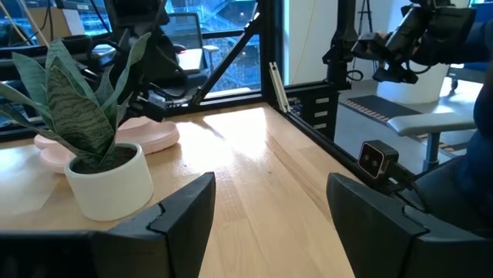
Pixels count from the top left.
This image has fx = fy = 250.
- If this photo were flipped vertically, would the plant appear on the left or right side of the gripper?
= left
- With columns numbered from the right edge, is the column shift that would bring the plant to the centre positive or negative?
= negative
- If one arm comes in from the left edge of the photo and another from the right, which arm is farther from the white pot seen at (112, 192), left or right?
= right
